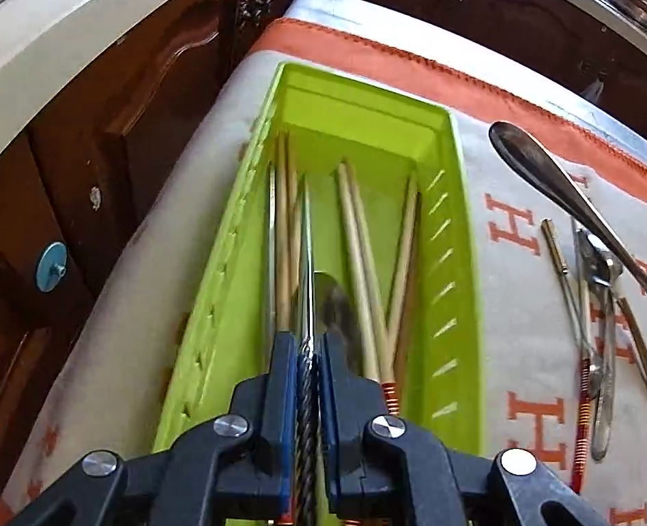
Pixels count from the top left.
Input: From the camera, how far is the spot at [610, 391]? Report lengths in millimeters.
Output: 225 mm
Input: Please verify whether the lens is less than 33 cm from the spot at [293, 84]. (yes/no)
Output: yes
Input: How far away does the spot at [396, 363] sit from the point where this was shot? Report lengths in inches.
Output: 7.8 in
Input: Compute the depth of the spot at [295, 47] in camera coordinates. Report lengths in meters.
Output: 0.338 m
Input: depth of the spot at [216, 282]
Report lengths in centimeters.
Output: 16.0 cm
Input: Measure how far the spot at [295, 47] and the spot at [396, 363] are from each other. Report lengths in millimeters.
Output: 284 mm
